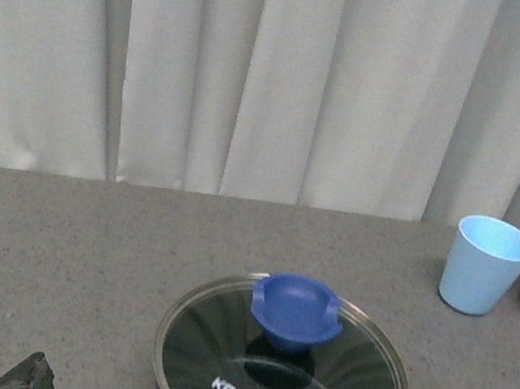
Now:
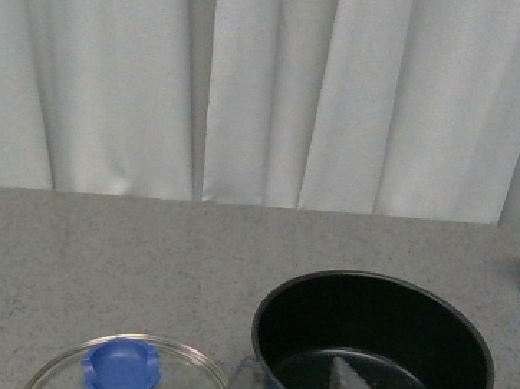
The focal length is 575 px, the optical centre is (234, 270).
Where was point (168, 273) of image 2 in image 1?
[72, 264]
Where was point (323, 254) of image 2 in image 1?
[242, 248]
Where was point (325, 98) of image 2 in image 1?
[251, 81]
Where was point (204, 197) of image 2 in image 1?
[118, 177]
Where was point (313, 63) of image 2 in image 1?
[241, 42]
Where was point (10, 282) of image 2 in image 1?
out of view
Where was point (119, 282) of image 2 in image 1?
[16, 273]
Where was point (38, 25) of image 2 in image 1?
out of view
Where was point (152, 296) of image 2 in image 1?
[52, 291]
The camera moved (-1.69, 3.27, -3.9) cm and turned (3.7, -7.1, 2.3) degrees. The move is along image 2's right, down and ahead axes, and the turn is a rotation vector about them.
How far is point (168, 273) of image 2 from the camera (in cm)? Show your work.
Match in image 1: (72, 264)
Lens distortion: small
Without the rotation = (72, 264) rotated by (-3.7, 7.1, -2.3) degrees = (147, 306)
Shift in y = 306 - 273 = 33 px
Pixels from centre = 306 - 270 = 36 px
Depth = (focal length * move down - pixels from centre * move ahead) / shift = (575 * 3.27 - 36 * (-3.9)) / 33 = (1880.25 - (-140.4)) / 33 = 2020.65 / 33 = 61.2 cm
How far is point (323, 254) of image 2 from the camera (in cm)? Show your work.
Match in image 1: (242, 248)
Lens distortion: small
Without the rotation = (242, 248) rotated by (-3.7, 7.1, -2.3) degrees = (314, 283)
Shift in y = 283 - 254 = 29 px
Pixels from centre = 283 - 270 = 13 px
Depth = (focal length * move down - pixels from centre * move ahead) / shift = (575 * 3.27 - 13 * (-3.9)) / 29 = (1880.25 - (-50.7)) / 29 = 1930.95 / 29 = 66.6 cm
